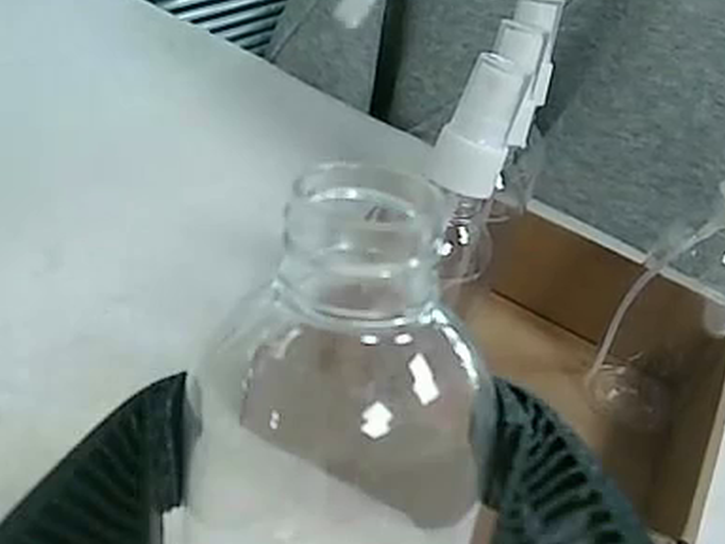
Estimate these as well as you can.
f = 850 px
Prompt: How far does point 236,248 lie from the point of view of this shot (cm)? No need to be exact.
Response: 41 centimeters

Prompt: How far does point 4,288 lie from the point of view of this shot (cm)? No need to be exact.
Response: 35 centimeters

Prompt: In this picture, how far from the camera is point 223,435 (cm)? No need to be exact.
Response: 12 centimeters

